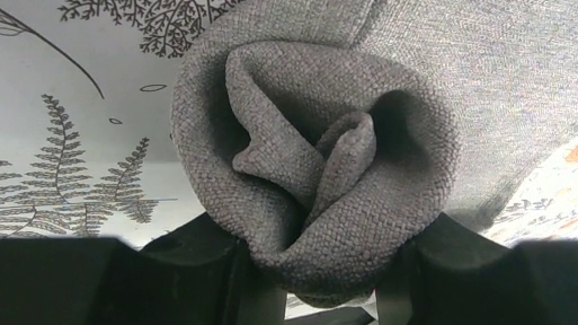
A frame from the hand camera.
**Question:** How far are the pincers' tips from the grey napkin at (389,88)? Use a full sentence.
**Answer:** The distance from the fingertips to the grey napkin is 5.7 centimetres.

